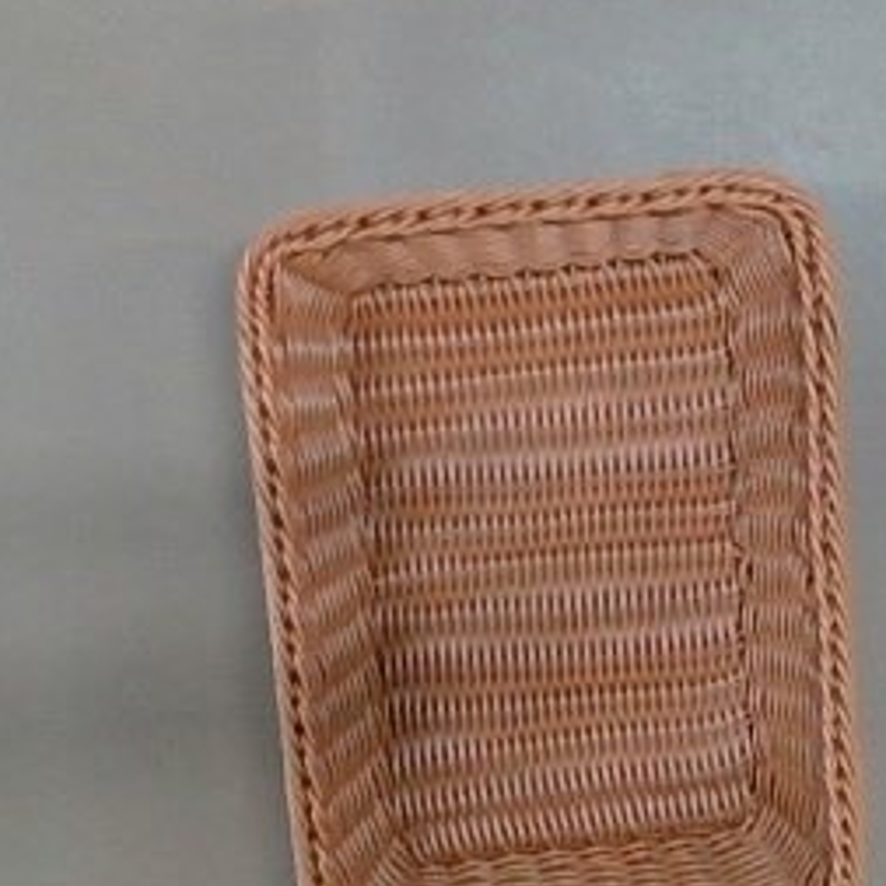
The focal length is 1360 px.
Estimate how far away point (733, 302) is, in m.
0.594
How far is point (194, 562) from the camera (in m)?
0.625
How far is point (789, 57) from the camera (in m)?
0.589
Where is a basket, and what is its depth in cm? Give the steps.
Position in the image: (548, 407)
Edges: (270, 608), (846, 556)
Size in pixels = sqrt((846 - 270)^2 + (608 - 556)^2) = 578 px
Physical size ≈ 24.1 cm
Distance = focal length * physical size / size in pixels = 1360 * 24.1 / 578 = 56.7 cm
